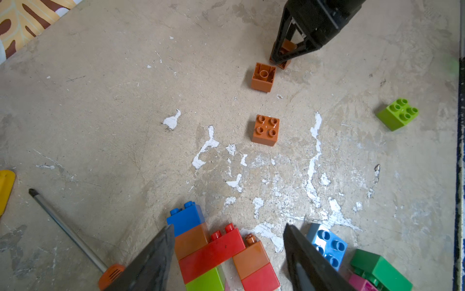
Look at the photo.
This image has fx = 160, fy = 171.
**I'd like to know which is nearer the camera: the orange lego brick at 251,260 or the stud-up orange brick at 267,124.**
orange lego brick

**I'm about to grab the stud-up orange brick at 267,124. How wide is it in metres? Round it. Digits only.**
0.03

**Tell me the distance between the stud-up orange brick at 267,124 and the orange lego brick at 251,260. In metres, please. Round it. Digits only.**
0.15

